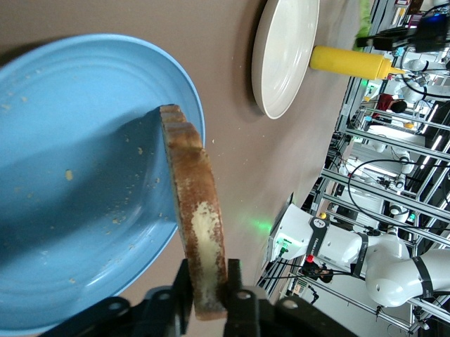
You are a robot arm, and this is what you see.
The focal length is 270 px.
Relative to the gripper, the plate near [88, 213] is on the left.
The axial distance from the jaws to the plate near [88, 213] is 3 cm.
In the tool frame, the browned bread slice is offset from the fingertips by 0 cm left, 5 cm up and 4 cm back.
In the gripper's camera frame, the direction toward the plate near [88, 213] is up.
